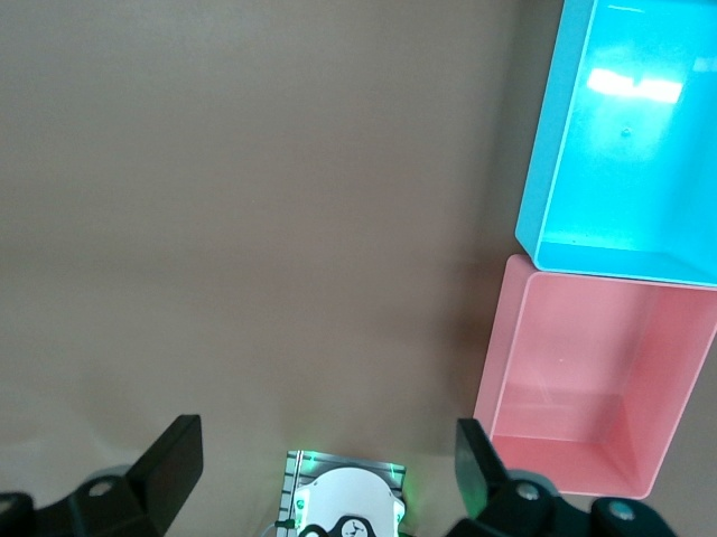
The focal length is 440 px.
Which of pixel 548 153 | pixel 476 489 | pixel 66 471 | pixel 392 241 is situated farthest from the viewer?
pixel 66 471

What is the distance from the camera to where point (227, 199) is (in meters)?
0.570

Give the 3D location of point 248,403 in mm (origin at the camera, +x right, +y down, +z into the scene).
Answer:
(-176, 208, 674)

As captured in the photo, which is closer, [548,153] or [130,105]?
[548,153]

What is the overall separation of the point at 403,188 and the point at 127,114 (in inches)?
14.14

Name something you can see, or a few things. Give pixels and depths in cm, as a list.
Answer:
- pink bin (583, 369): 64.9 cm

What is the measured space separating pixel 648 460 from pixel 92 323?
0.818m

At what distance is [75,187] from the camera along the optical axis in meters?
0.565

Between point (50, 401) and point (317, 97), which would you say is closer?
point (317, 97)

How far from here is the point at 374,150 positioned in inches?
21.57

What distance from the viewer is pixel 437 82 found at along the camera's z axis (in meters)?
0.521

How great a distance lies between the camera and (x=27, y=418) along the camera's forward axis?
2.254 ft

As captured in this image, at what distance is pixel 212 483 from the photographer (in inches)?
28.67

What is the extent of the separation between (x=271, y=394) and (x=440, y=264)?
326mm

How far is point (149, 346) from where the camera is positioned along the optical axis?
2.107 ft

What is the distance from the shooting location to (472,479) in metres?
0.125

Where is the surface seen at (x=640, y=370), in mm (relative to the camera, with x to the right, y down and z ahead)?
(410, 148, 631)

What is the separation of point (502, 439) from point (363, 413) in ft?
0.738
